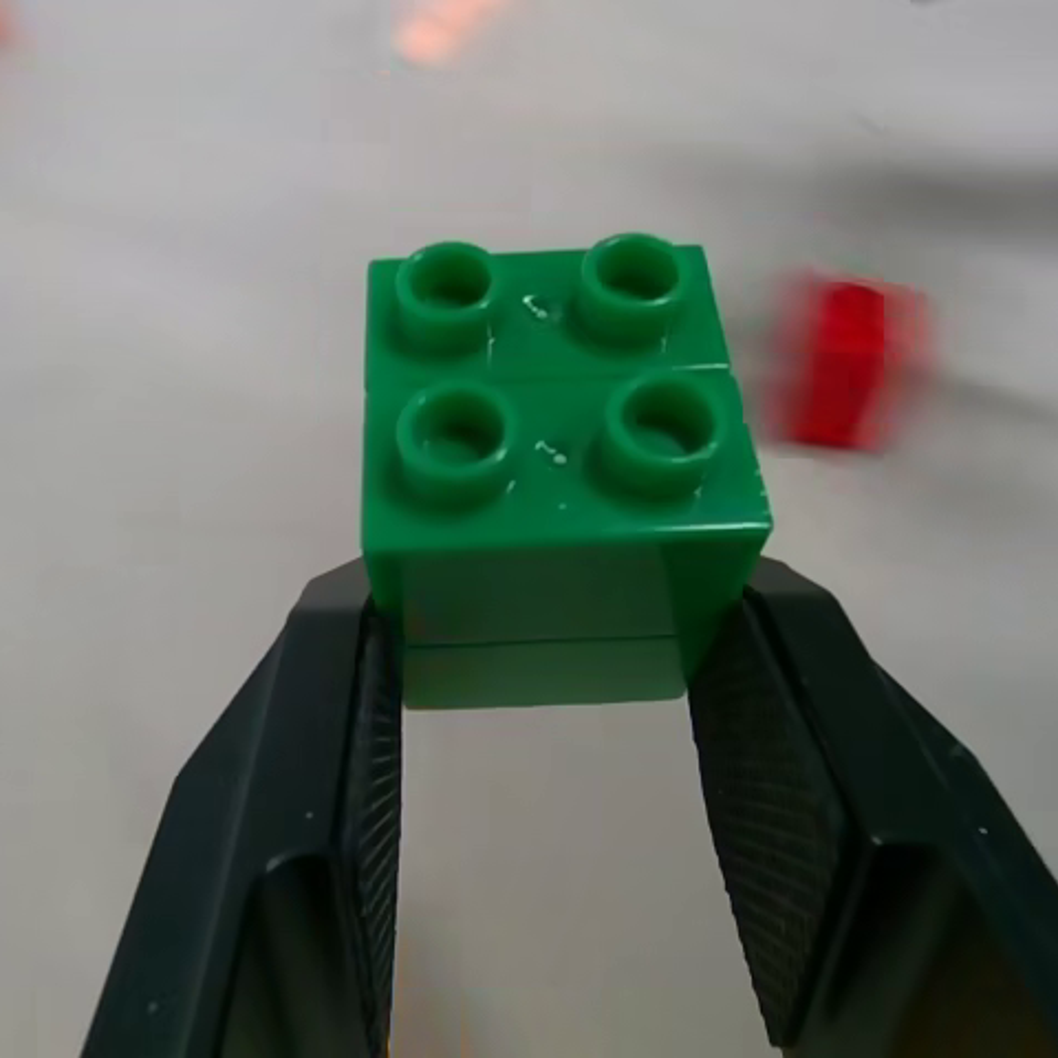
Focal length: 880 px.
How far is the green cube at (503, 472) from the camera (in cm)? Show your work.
True span ≈ 3.4 cm
Edges: (363, 478), (755, 462)
Span in pixels = sqrt((755 - 363)^2 + (478 - 462)^2) = 392 px
Distance from the camera = focal length * true span / span in pixels = 880 * 3.4 / 392 = 7.6 cm
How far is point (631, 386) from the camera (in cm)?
7.5
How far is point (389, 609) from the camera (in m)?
0.081
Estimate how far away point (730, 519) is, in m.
0.072
